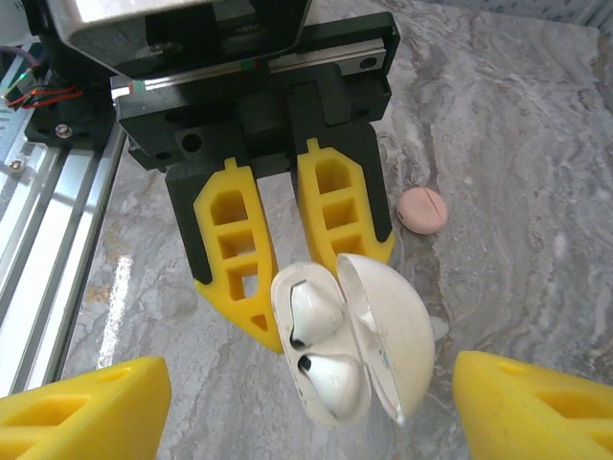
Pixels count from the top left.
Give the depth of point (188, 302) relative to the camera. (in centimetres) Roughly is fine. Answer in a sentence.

Seen from the camera, point (188, 302) lies at a depth of 30 centimetres.

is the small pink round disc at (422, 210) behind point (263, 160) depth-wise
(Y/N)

Y

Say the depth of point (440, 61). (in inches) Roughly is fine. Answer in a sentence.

The z-distance from the camera to point (440, 61) is 20 inches.

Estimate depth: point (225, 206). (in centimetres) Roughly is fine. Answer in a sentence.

The distance from the camera to point (225, 206) is 12 centimetres.

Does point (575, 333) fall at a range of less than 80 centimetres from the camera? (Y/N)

Y

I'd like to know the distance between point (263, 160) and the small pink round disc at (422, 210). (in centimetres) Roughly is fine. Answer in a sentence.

Taking depth into account, point (263, 160) and the small pink round disc at (422, 210) are 25 centimetres apart.

